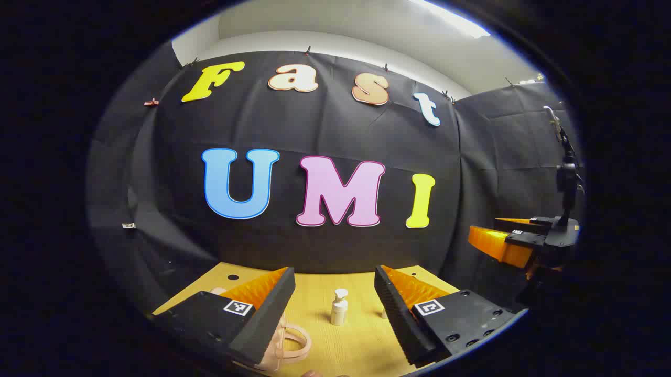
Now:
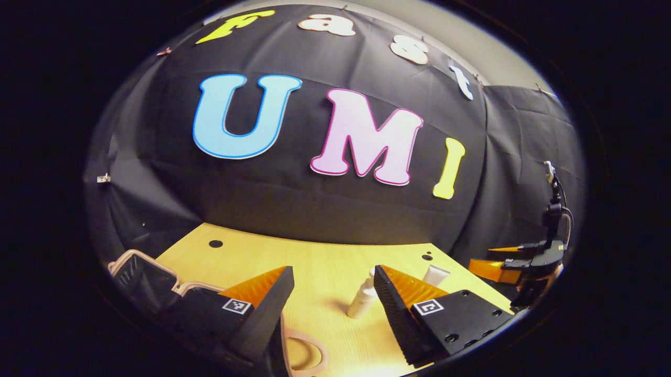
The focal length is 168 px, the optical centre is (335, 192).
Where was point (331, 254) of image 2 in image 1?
[323, 283]
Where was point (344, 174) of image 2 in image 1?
[323, 224]
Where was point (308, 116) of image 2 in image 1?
[288, 181]
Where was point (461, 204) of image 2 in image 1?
[443, 226]
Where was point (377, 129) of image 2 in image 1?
[344, 185]
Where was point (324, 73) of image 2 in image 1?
[295, 140]
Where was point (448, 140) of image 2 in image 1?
[415, 176]
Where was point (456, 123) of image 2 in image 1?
[423, 156]
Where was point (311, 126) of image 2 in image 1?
[292, 190]
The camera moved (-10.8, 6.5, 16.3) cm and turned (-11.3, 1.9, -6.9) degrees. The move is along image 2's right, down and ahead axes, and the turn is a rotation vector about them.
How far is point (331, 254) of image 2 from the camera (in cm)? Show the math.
Same point in image 1: (323, 283)
Lens distortion: too large to triangulate
Estimated depth ≈ 57.9 cm
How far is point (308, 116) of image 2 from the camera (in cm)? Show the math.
Same point in image 1: (288, 181)
Lens distortion: too large to triangulate
Estimated depth ≈ 44.2 cm
